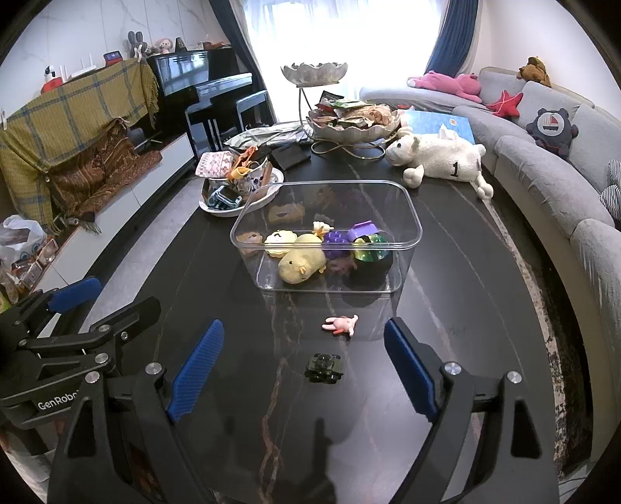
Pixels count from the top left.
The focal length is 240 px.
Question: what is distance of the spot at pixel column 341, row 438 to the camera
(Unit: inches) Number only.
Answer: 7.5

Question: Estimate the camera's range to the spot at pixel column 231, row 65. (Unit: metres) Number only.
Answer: 2.087

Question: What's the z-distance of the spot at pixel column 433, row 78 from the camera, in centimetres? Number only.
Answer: 158.5

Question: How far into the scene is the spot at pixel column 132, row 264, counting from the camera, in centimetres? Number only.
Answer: 109.8

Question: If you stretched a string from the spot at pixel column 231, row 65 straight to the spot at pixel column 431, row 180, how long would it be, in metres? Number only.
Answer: 2.828

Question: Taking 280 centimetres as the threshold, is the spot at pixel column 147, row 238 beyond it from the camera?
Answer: No

